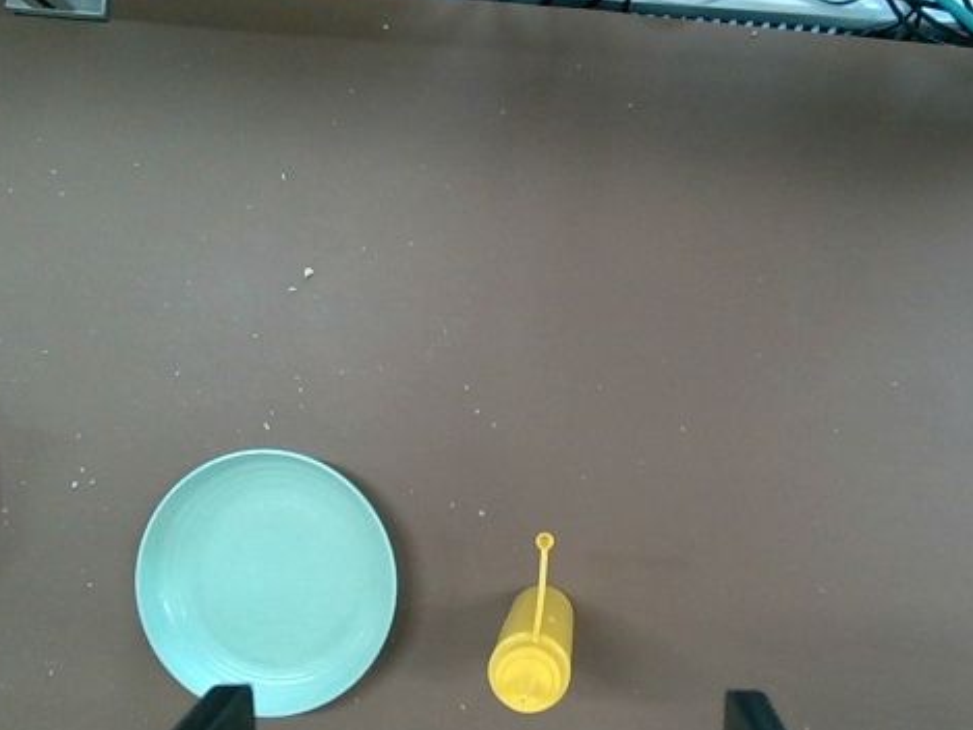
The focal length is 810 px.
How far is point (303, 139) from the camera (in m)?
0.620
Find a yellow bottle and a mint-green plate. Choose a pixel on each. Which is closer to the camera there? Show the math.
Yellow bottle: pixel (530, 670), depth ≈ 45.6 cm
Mint-green plate: pixel (266, 573), depth ≈ 61.0 cm
Comparison: 45.6 < 61.0
Closer to the camera: yellow bottle
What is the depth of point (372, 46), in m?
0.618
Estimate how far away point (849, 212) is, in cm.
59.9
